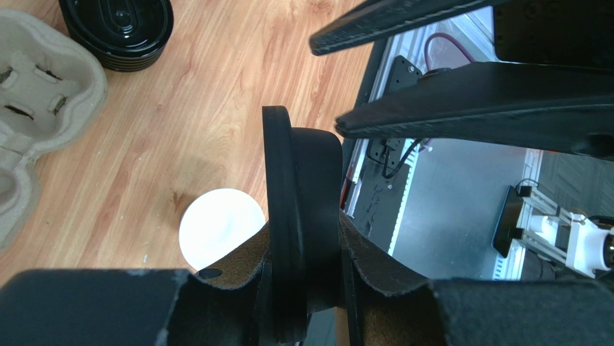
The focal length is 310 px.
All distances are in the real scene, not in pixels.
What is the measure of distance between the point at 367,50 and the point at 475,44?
32.0cm

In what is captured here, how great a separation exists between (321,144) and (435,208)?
0.569 meters

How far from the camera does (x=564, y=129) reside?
90 mm

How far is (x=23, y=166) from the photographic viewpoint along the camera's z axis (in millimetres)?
256

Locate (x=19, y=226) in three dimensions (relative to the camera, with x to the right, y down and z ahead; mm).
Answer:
(-250, 43, 264)

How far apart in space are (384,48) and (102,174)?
47.8 cm

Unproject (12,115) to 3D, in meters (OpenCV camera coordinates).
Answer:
(-0.262, -0.053, 0.270)

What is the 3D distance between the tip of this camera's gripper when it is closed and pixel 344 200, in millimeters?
367

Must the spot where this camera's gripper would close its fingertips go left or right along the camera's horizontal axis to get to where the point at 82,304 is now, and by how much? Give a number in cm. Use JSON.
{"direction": "left", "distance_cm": 2.2}

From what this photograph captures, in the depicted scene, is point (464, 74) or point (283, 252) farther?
point (464, 74)

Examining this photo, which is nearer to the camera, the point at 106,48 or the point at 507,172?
the point at 106,48

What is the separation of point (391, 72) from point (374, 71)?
31 mm

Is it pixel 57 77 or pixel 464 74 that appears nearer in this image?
pixel 464 74

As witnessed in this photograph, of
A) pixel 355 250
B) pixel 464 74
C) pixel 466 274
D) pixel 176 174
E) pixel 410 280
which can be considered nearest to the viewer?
pixel 410 280

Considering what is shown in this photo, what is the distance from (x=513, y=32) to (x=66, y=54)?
338 millimetres

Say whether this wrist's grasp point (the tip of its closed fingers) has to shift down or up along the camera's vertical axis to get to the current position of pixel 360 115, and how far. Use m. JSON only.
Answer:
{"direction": "up", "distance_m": 0.042}

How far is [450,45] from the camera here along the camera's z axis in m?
0.645

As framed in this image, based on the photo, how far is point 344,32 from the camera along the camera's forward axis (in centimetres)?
9.7

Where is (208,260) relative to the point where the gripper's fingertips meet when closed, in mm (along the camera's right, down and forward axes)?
(-103, 66, 165)

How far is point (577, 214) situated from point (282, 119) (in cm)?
110.6

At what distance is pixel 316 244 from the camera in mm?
96

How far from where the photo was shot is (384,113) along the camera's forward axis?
113mm

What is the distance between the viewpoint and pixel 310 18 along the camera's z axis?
47.5 cm

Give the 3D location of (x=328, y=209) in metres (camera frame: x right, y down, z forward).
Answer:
(0.006, 0.011, 0.100)

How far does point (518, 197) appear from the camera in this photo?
0.768 m

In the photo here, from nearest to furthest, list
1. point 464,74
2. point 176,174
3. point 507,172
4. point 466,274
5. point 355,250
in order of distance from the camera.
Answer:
point 355,250 → point 464,74 → point 176,174 → point 466,274 → point 507,172

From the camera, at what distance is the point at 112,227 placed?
1.129 feet
